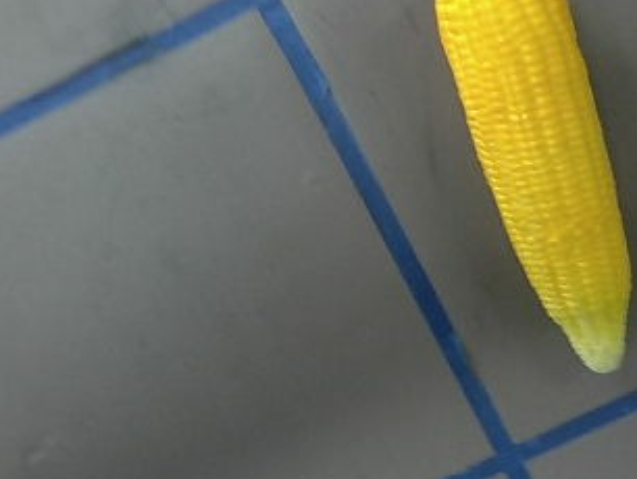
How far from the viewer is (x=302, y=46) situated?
15.86 inches

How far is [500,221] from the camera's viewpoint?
0.417 metres

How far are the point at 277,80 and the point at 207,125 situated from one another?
36 millimetres

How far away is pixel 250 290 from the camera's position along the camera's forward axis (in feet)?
1.415

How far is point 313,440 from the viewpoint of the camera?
448 millimetres

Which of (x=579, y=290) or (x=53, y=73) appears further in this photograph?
(x=53, y=73)

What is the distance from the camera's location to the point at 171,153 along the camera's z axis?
418 mm

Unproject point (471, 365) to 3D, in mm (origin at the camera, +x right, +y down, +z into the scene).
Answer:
(69, 57, 435)

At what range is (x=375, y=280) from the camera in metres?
0.427

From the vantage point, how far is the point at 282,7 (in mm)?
399

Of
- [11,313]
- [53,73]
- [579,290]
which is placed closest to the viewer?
[579,290]

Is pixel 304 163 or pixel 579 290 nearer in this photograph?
pixel 579 290

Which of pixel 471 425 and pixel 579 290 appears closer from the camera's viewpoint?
pixel 579 290

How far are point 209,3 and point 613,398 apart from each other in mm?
250

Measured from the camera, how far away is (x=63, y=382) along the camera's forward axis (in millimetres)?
448

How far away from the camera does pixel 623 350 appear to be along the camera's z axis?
40.4 cm

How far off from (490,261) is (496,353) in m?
0.043

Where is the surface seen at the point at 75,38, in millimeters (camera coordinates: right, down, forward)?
(-101, -84, 408)

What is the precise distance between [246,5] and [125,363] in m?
0.169

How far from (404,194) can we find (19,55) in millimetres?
173

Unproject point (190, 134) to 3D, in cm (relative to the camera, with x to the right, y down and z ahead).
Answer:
(-5.4, -4.5, 41.5)

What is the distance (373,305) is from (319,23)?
0.125m

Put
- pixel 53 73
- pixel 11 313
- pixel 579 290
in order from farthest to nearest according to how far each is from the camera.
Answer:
pixel 11 313, pixel 53 73, pixel 579 290
